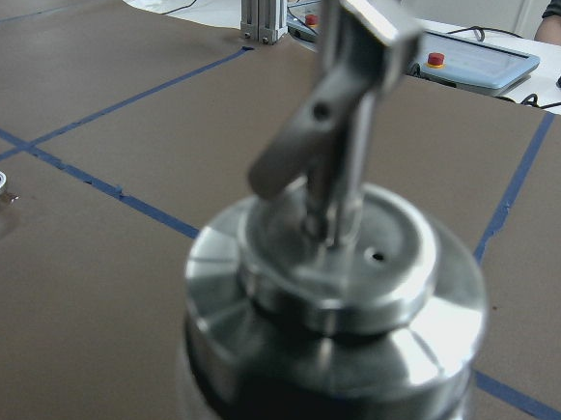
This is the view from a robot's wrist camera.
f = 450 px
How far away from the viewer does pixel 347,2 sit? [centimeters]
10.4cm

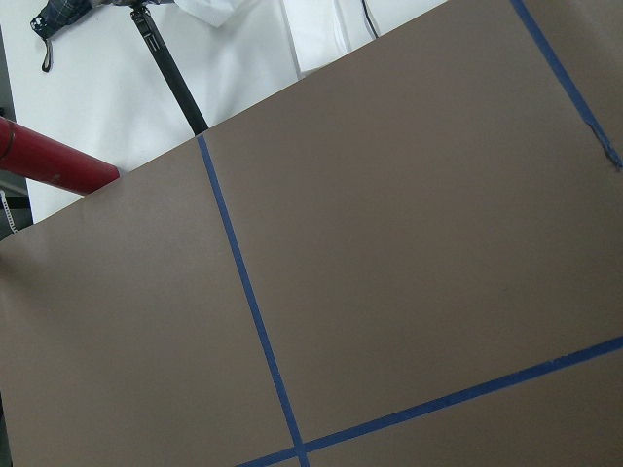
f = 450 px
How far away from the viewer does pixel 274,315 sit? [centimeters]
51.9cm

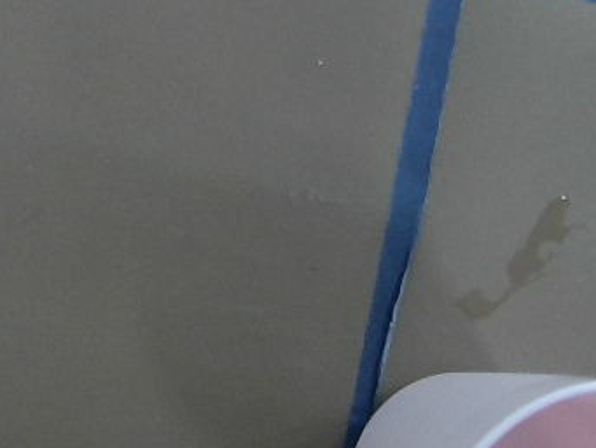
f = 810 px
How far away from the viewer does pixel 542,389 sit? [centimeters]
17.6cm

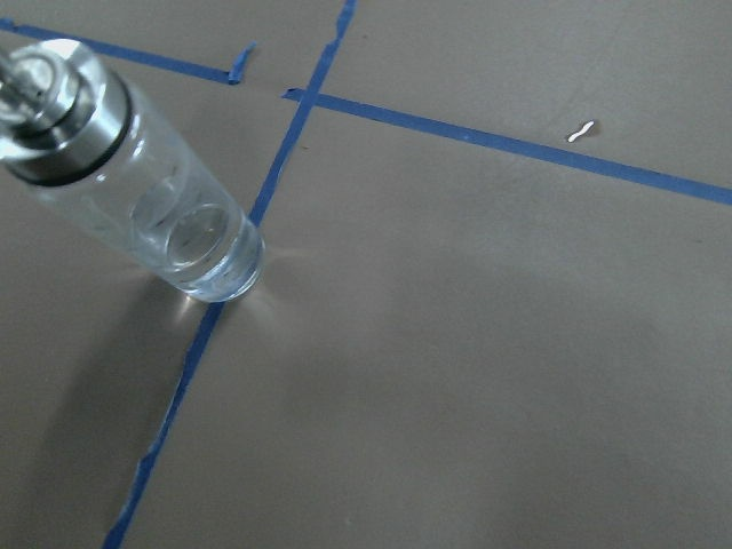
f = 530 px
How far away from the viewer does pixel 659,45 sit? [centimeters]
34.9cm

